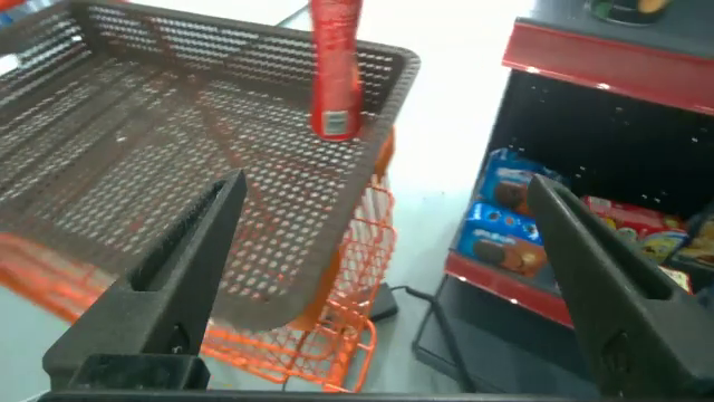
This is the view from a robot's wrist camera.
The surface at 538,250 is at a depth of 57.3 cm.
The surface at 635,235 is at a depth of 60.0 cm.
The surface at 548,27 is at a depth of 33.9 cm.
